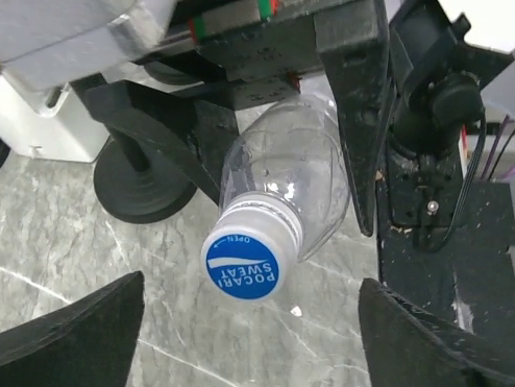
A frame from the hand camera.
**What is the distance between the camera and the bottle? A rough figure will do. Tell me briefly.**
Close to 16 cm.

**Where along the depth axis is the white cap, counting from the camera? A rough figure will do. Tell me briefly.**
I'd estimate 13 cm.

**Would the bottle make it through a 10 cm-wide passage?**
yes

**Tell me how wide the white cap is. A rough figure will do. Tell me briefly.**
I'd say 3 cm.

